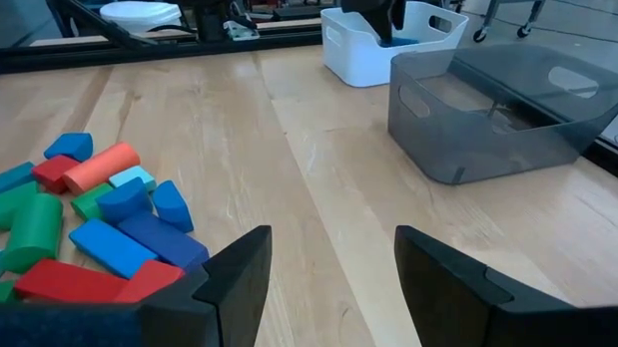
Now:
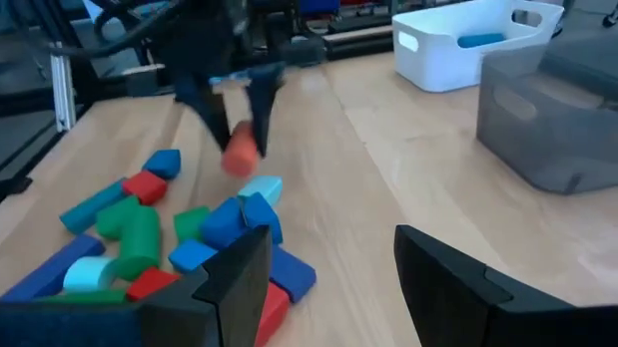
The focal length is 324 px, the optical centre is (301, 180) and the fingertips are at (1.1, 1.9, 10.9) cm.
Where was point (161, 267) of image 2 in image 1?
[59, 258]
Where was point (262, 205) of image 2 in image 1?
[172, 193]
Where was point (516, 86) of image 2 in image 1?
[415, 87]
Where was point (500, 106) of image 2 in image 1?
[404, 104]
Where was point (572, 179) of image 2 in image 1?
[457, 172]
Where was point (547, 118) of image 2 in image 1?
[438, 117]
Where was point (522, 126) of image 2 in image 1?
[421, 123]
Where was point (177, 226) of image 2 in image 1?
[78, 214]
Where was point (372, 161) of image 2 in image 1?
[291, 150]
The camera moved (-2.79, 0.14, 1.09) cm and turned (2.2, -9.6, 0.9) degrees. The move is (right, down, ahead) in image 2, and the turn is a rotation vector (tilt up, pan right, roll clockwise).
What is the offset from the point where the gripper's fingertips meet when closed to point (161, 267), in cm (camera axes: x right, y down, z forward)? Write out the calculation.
In image 1: (59, 258)
Lens distortion: small
With the camera's turn undone = (59, 258) rotated by (-2.2, 9.6, -0.9) degrees = (134, 266)
Disparity in x = 134 - 161 = -27 px
Pixels from centre = 134 - 301 = -167 px
Depth = (focal length × move right - pixels from centre × move ahead) / disparity = (324 × (-2.79) - (-167) × 1.09) / (-27) = (-903.96 - (-182.03)) / (-27) = -721.93 / (-27) = 26.7 cm
Right of the camera ≈ -11.7 cm
Down from the camera ≈ 7.2 cm
Offset = (right, down, depth) - fingertips = (-11.7, 7.2, 26.7) - (1.1, 1.9, 10.9) = (-12.8, 5.3, 15.8) cm
If I closed now, would that point be between the fingertips? no
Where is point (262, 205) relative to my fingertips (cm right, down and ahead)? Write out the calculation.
In image 1: (172, 193)
Lens distortion: small
With the camera's turn undone = (172, 193) rotated by (-2.2, 9.6, -0.9) degrees = (232, 206)
Disparity in x = 232 - 262 = -30 px
Pixels from centre = 232 - 301 = -69 px
Depth = (focal length × move right - pixels from centre × move ahead) / disparity = (324 × (-2.79) - (-69) × 1.09) / (-30) = (-903.96 - (-75.21)) / (-30) = -828.75 / (-30) = 27.6 cm
Right of the camera = (x - centre x) × depth / focal length = (262 - 301) × 27.6 / 324 = -3.3 cm
Down from the camera = (y - centre y) × depth / focal length = (205 - 180) × 27.6 / 324 = 2.1 cm
Offset = (right, down, depth) - fingertips = (-3.3, 2.1, 27.6) - (1.1, 1.9, 10.9) = (-4.4, 0.2, 16.7) cm
If I closed now, would that point be between the fingertips? no
